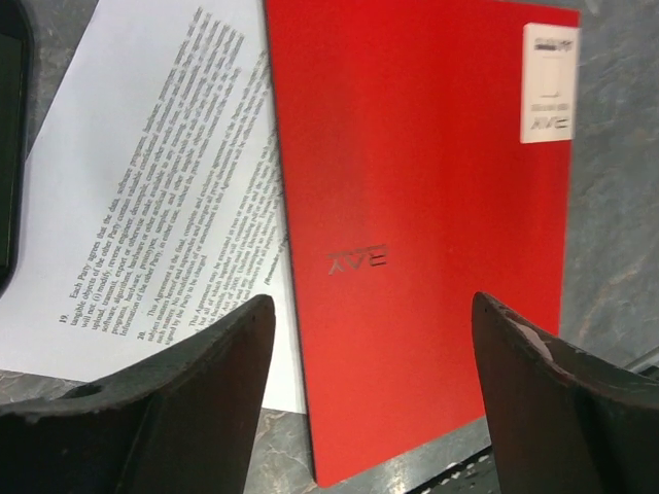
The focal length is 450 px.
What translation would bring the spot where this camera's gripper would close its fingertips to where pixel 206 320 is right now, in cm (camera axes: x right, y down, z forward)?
(-7.9, 2.0, 9.7)

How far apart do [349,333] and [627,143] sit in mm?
343

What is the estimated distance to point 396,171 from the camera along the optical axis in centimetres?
27.6

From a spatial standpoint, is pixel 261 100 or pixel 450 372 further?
pixel 450 372

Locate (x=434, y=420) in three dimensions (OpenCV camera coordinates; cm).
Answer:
(8.1, 13.3, 33.4)

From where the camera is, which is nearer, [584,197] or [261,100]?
[261,100]

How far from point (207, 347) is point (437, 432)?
0.29 meters

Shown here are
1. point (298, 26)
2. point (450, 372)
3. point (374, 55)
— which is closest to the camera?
point (298, 26)

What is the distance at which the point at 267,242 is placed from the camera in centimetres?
25.4

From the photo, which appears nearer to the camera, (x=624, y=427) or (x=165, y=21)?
(x=624, y=427)

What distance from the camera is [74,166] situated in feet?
0.68

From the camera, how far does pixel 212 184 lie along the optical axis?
0.23 metres

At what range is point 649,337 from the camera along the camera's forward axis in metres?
0.50

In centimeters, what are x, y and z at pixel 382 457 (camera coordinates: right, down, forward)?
(3.9, 15.3, 31.9)

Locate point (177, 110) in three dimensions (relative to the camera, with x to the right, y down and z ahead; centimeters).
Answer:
(-7.2, -6.5, 22.0)

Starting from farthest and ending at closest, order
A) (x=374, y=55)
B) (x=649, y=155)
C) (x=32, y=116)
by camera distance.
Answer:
(x=649, y=155) > (x=374, y=55) > (x=32, y=116)

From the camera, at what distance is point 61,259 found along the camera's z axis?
0.21 metres

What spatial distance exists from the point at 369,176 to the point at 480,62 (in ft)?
0.37

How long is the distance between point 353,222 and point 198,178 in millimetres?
92

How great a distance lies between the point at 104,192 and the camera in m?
0.21

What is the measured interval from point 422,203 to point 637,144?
28.8 cm

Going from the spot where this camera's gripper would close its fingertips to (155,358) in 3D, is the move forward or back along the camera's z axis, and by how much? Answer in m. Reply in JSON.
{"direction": "back", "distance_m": 0.052}

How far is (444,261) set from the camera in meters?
0.30

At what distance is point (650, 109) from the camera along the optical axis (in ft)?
1.36

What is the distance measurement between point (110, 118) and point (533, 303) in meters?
0.33

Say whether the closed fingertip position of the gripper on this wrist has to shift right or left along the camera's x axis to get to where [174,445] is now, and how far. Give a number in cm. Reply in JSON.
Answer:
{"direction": "left", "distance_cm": 4.0}

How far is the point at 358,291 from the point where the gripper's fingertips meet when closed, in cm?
13.3
